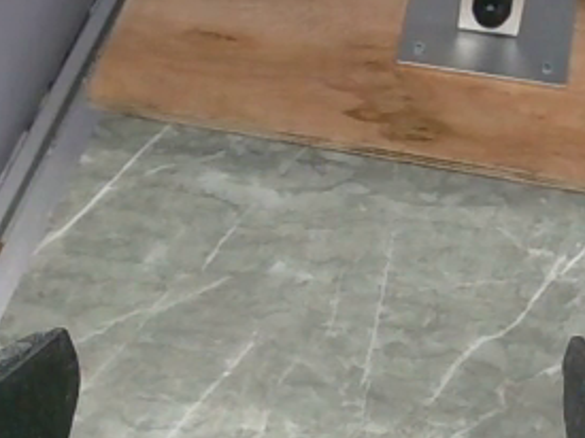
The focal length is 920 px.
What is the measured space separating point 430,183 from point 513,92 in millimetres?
74

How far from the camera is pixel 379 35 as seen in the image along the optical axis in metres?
0.551

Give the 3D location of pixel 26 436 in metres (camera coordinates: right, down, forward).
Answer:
(-0.037, 0.030, 0.129)

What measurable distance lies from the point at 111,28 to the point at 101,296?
176 mm

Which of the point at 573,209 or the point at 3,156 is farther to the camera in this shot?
the point at 3,156

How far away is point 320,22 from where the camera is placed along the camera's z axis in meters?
0.559

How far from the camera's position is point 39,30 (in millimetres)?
581

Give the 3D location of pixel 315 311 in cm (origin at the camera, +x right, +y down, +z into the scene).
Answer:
(1.3, 4.8, 47.5)

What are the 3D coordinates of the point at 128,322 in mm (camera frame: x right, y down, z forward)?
(-84, 54, 480)

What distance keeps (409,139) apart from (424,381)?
0.139m

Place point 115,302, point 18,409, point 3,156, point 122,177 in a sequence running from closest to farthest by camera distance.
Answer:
point 18,409, point 115,302, point 122,177, point 3,156

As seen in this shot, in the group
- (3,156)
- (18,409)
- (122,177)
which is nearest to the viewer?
(18,409)

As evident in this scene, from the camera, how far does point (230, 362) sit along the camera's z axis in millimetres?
464

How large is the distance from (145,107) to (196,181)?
0.181ft

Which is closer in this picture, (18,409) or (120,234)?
(18,409)

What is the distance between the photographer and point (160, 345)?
47.2cm

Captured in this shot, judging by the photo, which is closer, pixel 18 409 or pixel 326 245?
pixel 18 409

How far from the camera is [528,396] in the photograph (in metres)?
0.442

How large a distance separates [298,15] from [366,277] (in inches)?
6.96

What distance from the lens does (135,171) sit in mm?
529

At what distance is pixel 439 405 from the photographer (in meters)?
0.444

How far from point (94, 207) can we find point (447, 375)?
21.5 cm

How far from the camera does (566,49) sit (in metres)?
0.532
